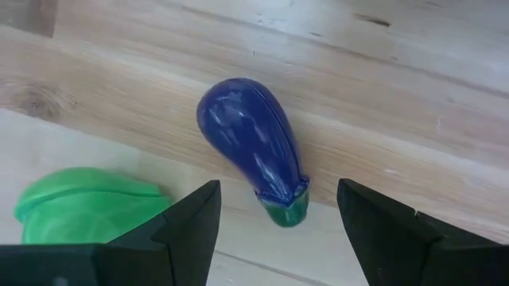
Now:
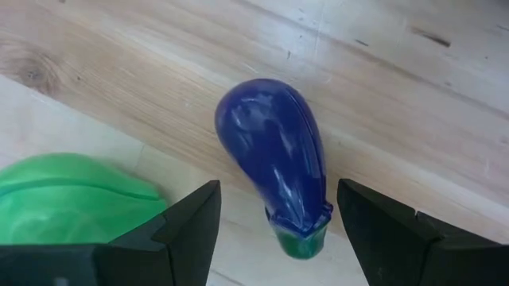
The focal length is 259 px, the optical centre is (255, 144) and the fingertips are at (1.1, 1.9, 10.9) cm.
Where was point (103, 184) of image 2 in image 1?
[111, 188]
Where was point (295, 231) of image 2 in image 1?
[279, 203]
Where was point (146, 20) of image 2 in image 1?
[125, 41]
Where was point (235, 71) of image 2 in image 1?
[209, 74]
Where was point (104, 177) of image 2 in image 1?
[110, 182]
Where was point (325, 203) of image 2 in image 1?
[301, 176]
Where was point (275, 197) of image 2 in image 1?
[260, 180]
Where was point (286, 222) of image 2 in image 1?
[270, 196]
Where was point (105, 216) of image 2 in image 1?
[116, 214]
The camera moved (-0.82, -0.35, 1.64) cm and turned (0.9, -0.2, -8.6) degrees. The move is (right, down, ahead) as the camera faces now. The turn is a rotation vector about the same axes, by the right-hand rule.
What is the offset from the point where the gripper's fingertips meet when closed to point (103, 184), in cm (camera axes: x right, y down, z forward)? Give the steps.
In image 1: (111, 188)
Lens distortion: small
Without the rotation = (111, 188) rotated by (-0.9, 0.2, 8.6) degrees = (107, 170)
Disparity in y = 170 - 184 = -14 px
Pixels from centre = 170 - 144 = 26 px
Depth = (focal length · move down - pixels from centre · move ahead) / disparity = (259 · (-0.35) - 26 · 1.64) / (-14) = (-90.65 - 42.64) / (-14) = -133.29 / (-14) = 9.5 cm
Right of the camera = (x - centre x) · depth / focal length = (103 - 255) · 9.5 / 259 = -5.6 cm
Down from the camera = (y - centre y) · depth / focal length = (184 - 144) · 9.5 / 259 = 1.5 cm
From the fingertips = (right, down, depth) - fingertips = (-5.6, 1.5, 9.5) - (1.1, 1.9, 10.9) = (-6.7, -0.4, -1.4) cm
If I closed now, would that point be between the fingertips? no
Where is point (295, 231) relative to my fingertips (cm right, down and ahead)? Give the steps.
In image 1: (279, 203)
Lens distortion: small
Without the rotation = (279, 203) rotated by (-0.9, 0.2, 8.6) degrees = (271, 210)
Disparity in x = 271 - 295 = -24 px
Pixels from centre = 271 - 255 = 16 px
Depth = (focal length · move right - pixels from centre · move ahead) / disparity = (259 · (-0.82) - 16 · 1.64) / (-24) = (-212.38 - 26.24) / (-24) = -238.62 / (-24) = 9.9 cm
Right of the camera = (x - centre x) · depth / focal length = (295 - 255) · 9.9 / 259 = 1.5 cm
Down from the camera = (y - centre y) · depth / focal length = (231 - 144) · 9.9 / 259 = 3.3 cm
From the fingertips = (right, down, depth) - fingertips = (1.5, 3.3, 9.9) - (1.1, 1.9, 10.9) = (0.4, 1.4, -1.0) cm
If I closed now, would that point be between the fingertips? maybe
